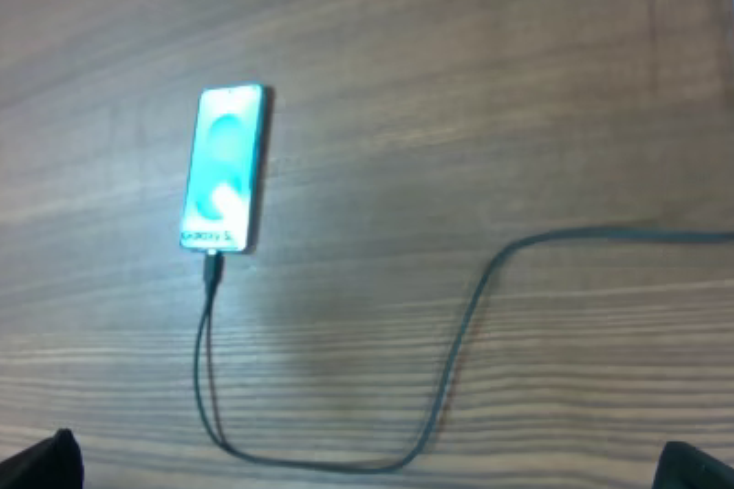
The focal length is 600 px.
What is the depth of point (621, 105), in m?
0.395
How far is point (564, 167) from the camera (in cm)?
40.3
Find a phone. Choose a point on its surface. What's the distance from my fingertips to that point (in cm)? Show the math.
Where the fingertips would meet: pixel (366, 468), depth ≈ 9.5 cm
Phone: pixel (233, 107), depth ≈ 51.6 cm
Forward = object depth - fingertip depth = 51.6 - 9.5 = 42.1 cm
Right of the fingertips ≈ -11.7 cm
Down from the fingertips ≈ -16.0 cm
Distance = √(forward² + right² + down²) = √(42.1² + (-11.7)² + (-16.0)²) = 46.5 cm
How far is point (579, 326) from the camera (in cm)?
38.2
